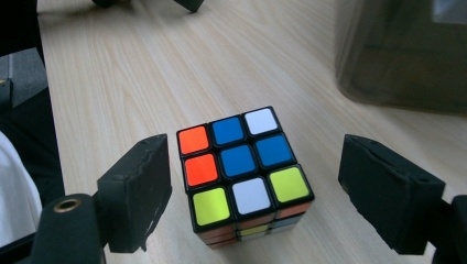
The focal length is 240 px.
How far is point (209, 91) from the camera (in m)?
0.222
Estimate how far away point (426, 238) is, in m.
0.065
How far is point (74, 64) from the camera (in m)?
0.260
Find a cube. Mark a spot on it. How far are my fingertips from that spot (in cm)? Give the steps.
Where the fingertips would meet: pixel (251, 145), depth ≈ 11.2 cm
Cube: pixel (246, 169), depth ≈ 11.5 cm
Forward = object depth − fingertip depth = 11.5 − 11.2 = 0.3 cm
Right of the fingertips ≈ -0.3 cm
Down from the fingertips ≈ 1.2 cm
Distance = √(forward² + right² + down²) = √(0.3² + (-0.3)² + 1.2²) = 1.3 cm
